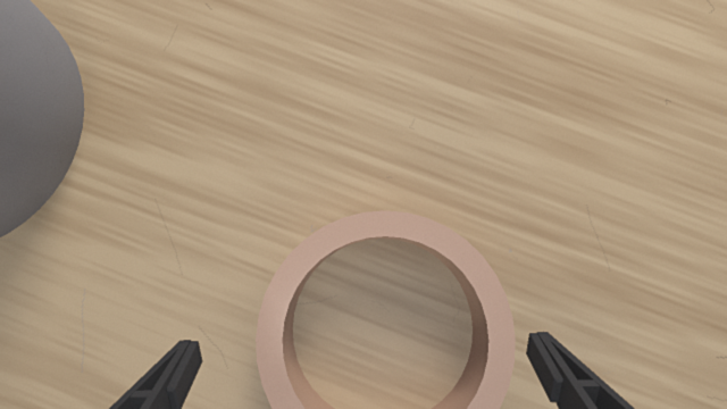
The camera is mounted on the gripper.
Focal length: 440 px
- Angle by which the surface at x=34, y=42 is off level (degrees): 88
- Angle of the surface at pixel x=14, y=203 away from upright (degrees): 5
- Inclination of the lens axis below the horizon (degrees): 84
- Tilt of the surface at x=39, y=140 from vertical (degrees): 3
